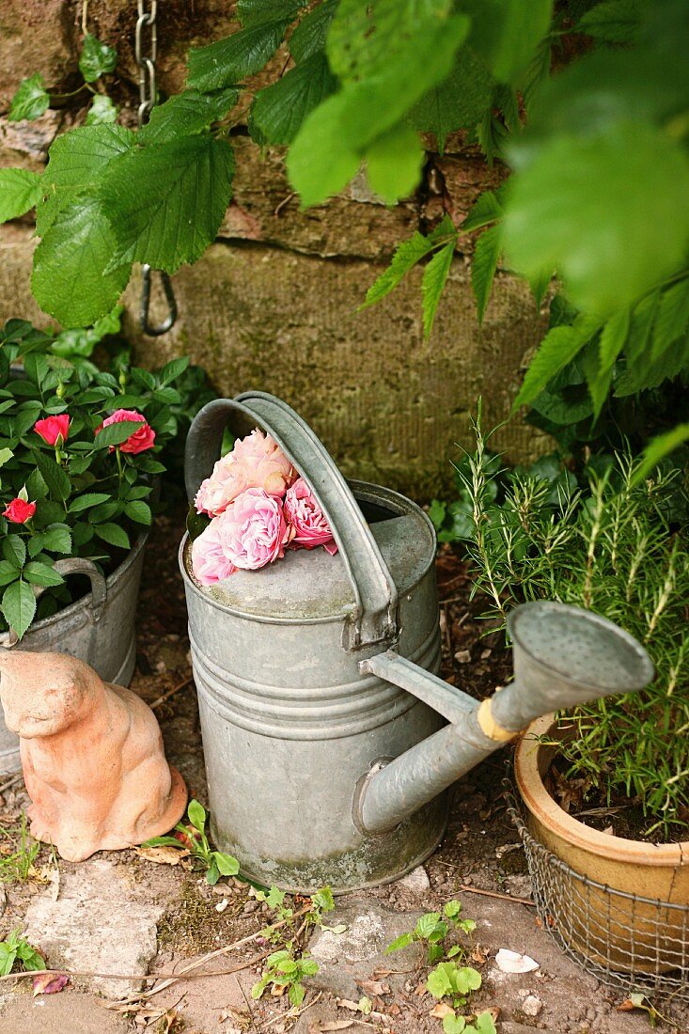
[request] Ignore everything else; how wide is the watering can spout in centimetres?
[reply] 10
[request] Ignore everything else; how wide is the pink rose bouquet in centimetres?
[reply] 12
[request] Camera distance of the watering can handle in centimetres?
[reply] 116
